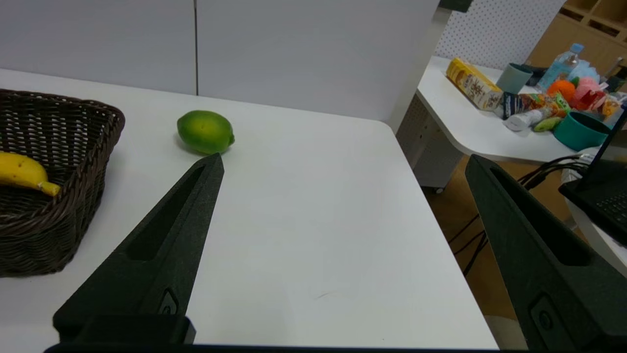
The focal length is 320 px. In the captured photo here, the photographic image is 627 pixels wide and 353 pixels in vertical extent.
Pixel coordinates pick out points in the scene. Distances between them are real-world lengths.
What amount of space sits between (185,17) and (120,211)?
0.33 m

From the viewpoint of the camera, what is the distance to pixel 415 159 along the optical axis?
1139mm

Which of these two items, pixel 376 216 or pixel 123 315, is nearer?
pixel 123 315

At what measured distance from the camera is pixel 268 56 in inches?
23.01

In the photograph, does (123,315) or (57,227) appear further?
(57,227)

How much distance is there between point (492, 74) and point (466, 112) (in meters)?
0.47

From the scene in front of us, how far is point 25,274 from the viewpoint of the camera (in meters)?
0.30

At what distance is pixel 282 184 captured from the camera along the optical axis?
493mm

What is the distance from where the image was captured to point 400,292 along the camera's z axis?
38.9 centimetres

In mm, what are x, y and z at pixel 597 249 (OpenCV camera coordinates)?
(472, 115, 530)

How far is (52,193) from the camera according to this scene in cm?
35.1

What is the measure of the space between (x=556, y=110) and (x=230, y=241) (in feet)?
3.41

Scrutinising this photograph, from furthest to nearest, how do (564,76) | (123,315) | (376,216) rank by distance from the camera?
(564,76), (376,216), (123,315)

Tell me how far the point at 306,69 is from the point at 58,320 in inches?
23.64

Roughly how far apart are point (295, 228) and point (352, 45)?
363 millimetres

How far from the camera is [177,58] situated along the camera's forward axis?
569mm

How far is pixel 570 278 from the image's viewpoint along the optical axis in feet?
0.24

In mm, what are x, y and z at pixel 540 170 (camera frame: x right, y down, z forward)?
(526, -23, 743)

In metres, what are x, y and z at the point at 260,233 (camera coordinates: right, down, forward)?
(-0.072, 0.068, 0.411)

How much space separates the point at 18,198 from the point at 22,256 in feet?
0.42

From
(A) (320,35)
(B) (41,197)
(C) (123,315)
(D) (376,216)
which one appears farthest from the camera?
(A) (320,35)

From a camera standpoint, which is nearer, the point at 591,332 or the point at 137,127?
the point at 591,332

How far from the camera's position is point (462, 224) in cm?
166.1
